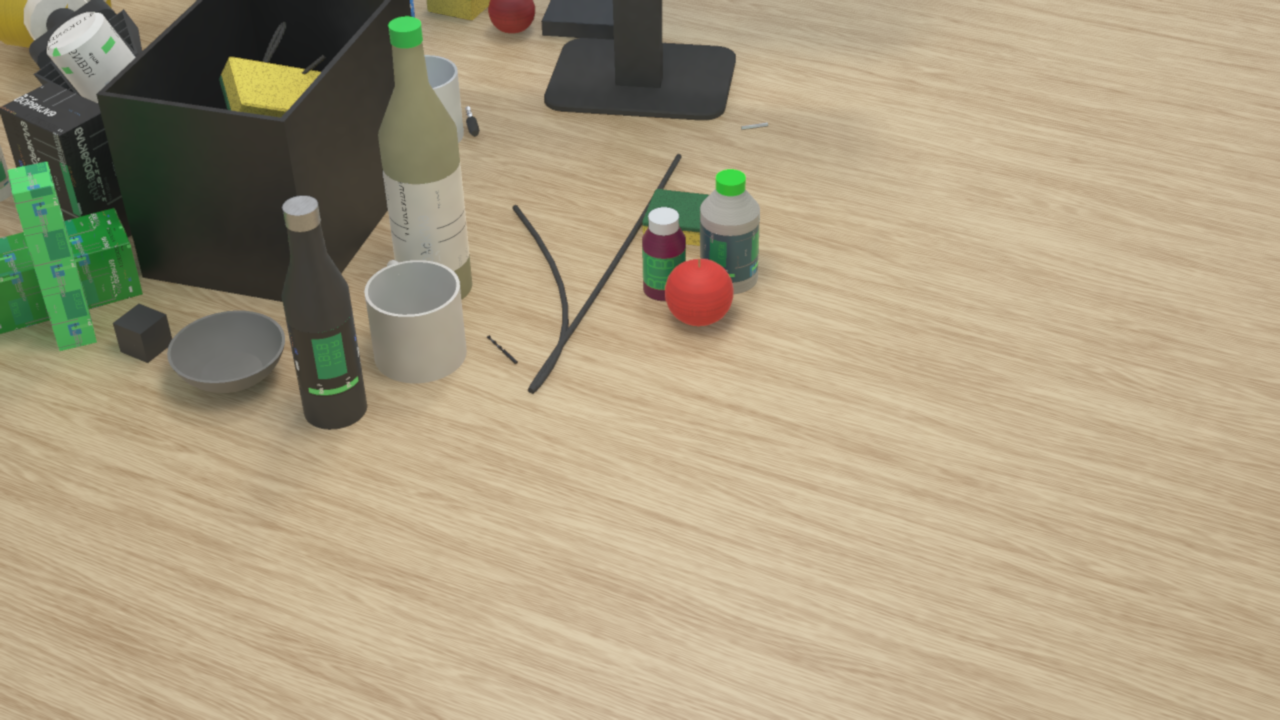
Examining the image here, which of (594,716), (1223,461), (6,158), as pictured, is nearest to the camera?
(594,716)

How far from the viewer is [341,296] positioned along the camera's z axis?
1.497 metres

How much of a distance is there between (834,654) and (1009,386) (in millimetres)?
384

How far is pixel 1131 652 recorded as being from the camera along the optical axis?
134.5 centimetres

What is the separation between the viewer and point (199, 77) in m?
1.799

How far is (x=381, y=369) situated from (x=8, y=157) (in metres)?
0.631

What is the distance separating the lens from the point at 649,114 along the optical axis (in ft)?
6.549

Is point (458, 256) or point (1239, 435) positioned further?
point (458, 256)

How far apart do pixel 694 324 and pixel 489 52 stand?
0.634 m

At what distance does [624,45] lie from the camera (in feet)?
6.579

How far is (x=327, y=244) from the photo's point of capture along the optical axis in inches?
67.74

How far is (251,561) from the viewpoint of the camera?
1.442m

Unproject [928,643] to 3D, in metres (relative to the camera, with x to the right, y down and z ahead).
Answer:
(0.232, 0.228, 1.357)

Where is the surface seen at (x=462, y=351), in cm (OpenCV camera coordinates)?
(-17.3, -0.8, 164.0)

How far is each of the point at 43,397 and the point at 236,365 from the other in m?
0.184

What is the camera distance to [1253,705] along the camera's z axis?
1302mm

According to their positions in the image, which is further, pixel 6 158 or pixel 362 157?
pixel 6 158
